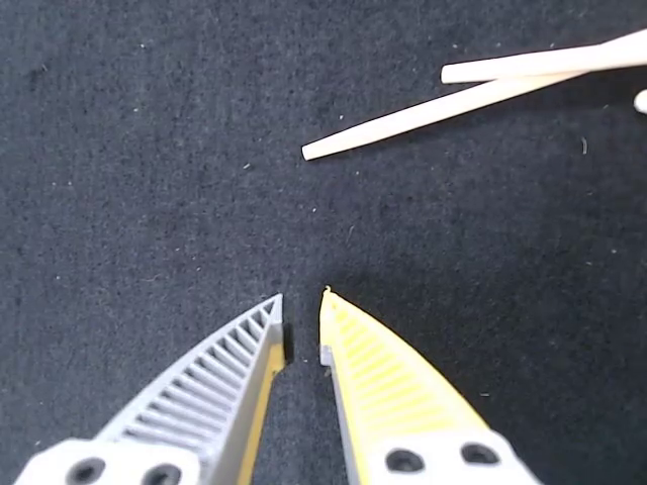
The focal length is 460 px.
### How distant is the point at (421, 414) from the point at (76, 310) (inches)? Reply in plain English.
The distance is about 4.6 in.

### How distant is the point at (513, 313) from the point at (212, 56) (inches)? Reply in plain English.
The distance is about 4.5 in.

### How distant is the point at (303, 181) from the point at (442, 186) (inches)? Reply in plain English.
The distance is about 1.5 in.

